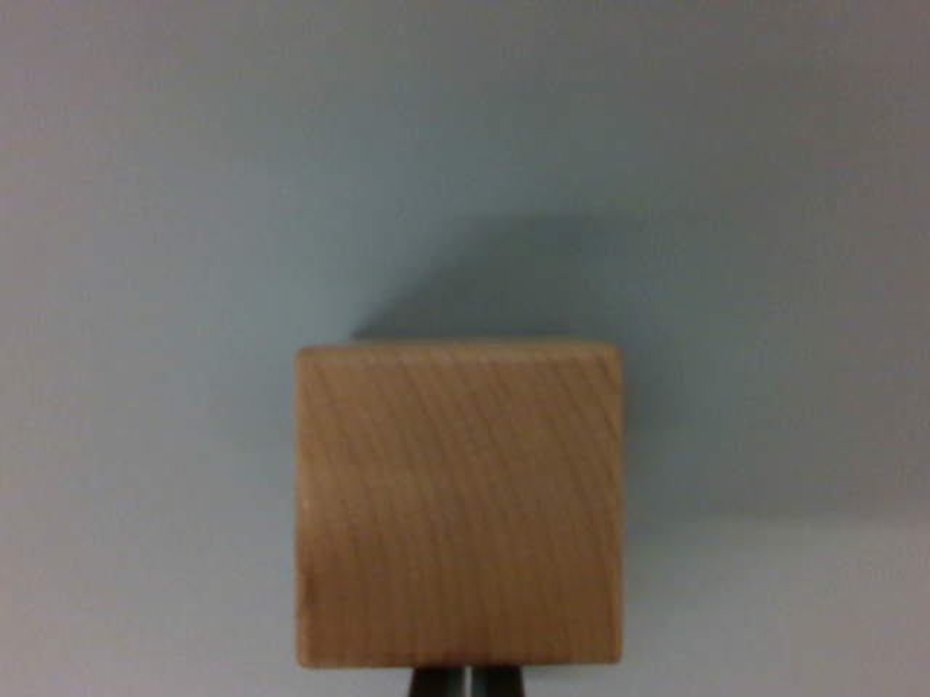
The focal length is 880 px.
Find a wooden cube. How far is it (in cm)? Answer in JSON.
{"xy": [459, 472], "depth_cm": 11.7}
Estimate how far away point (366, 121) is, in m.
0.157
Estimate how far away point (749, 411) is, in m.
0.161
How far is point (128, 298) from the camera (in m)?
0.158
